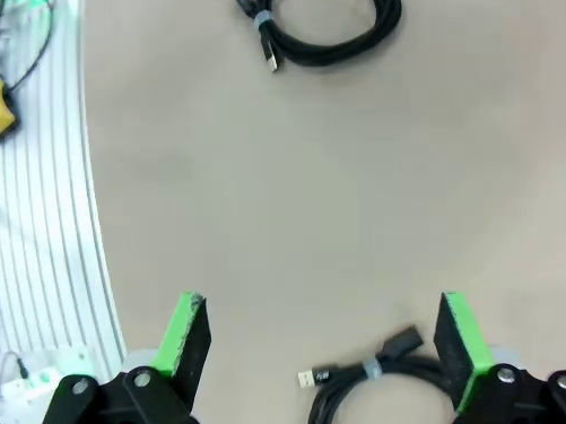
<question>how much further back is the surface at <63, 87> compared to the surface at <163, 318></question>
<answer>20.9 cm</answer>
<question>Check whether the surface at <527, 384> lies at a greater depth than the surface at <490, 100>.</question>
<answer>no</answer>
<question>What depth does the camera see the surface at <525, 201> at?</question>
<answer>31.2 cm</answer>
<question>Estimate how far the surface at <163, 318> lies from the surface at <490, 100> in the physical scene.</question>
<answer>35.6 cm</answer>
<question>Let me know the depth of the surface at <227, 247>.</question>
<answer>35.2 cm</answer>
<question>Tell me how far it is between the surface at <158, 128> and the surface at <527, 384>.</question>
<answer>35.9 cm</answer>
